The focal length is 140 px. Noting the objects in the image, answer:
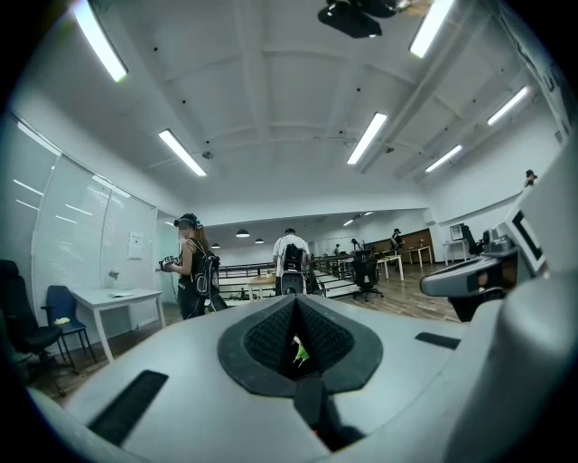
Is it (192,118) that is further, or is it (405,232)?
(405,232)

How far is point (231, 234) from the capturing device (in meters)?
5.20

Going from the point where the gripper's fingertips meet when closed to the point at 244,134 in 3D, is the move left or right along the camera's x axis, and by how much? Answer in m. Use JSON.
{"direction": "left", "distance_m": 1.011}

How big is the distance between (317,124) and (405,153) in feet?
8.86

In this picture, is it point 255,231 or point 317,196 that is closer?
point 317,196

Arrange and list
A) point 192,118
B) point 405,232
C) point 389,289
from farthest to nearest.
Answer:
point 405,232
point 389,289
point 192,118

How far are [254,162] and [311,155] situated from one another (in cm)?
148.9

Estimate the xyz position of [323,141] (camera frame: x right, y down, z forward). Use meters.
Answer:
(0.752, -2.064, 2.826)

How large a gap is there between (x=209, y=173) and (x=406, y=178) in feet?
20.77

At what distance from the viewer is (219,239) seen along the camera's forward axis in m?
5.10

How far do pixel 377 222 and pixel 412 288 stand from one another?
3307 mm

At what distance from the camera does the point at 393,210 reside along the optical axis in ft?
11.62

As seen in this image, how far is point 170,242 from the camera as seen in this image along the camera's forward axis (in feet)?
8.66

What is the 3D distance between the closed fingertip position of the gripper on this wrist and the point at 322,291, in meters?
3.02

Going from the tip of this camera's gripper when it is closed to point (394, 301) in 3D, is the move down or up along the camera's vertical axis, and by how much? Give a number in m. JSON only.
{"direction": "down", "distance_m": 1.310}

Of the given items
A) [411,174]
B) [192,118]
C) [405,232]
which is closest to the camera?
[192,118]

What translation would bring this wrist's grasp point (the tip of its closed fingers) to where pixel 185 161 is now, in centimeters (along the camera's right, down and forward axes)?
(-178.2, -119.1, 168.3)

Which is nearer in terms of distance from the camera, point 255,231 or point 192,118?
point 192,118

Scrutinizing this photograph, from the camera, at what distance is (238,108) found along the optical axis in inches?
73.62

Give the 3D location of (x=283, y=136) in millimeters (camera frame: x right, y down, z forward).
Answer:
(-188, -2048, 2639)

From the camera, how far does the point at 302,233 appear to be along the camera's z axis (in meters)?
5.09

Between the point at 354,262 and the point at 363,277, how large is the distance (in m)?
0.37

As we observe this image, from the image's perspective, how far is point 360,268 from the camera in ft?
8.06

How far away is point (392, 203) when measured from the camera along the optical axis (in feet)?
11.62

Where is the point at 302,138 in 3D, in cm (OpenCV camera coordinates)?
(18.6, -149.8, 200.2)

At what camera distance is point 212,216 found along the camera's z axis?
3263 millimetres

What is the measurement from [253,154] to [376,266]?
3.72 m
